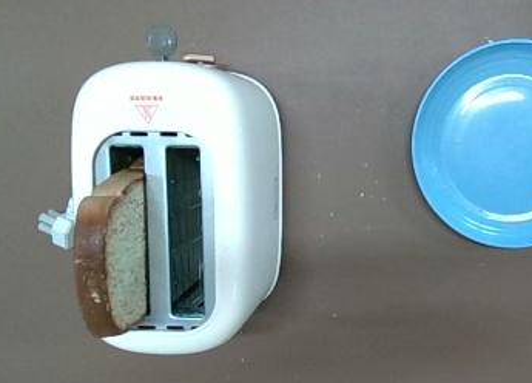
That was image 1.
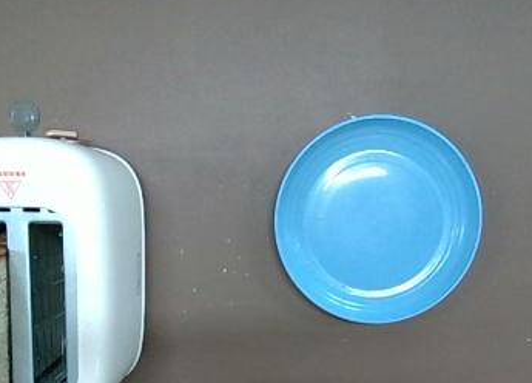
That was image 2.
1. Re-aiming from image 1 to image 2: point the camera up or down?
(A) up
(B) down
A
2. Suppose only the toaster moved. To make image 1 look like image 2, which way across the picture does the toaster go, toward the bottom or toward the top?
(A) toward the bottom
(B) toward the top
A
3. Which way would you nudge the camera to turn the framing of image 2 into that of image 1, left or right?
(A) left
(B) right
A
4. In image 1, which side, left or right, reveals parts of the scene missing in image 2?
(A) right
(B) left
B
